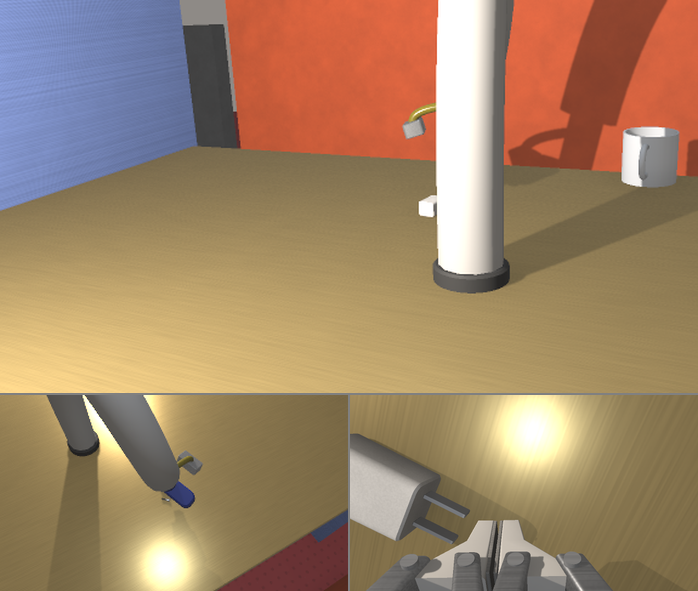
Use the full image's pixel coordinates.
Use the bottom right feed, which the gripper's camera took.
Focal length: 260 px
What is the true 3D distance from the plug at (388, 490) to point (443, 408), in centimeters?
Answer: 3.9 centimeters.
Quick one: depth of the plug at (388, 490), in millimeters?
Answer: 91 millimeters.
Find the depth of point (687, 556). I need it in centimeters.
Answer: 11.1 centimeters.
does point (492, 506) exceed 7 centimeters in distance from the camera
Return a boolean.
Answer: True
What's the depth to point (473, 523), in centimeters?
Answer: 11.6 centimeters.
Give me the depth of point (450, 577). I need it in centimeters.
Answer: 6.8 centimeters.
